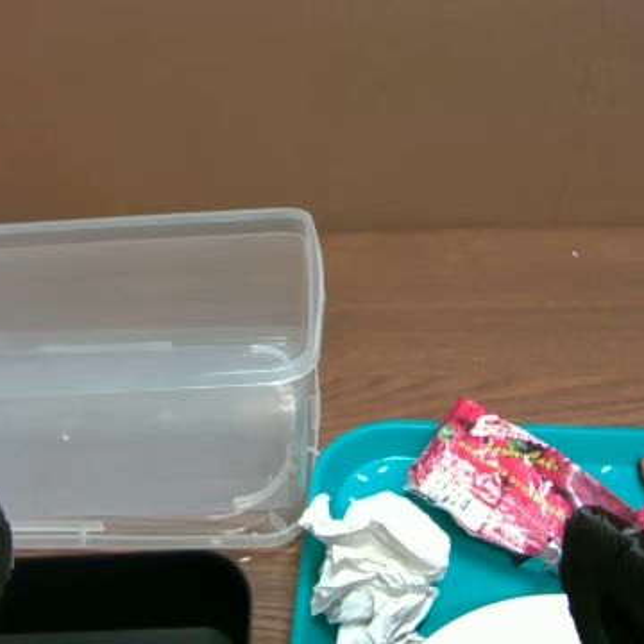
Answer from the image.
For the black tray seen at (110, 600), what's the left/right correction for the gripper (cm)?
7.5 centimeters left
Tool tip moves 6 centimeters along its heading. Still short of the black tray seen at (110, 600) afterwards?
yes
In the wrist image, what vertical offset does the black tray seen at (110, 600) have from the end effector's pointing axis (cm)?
14.1 centimeters down
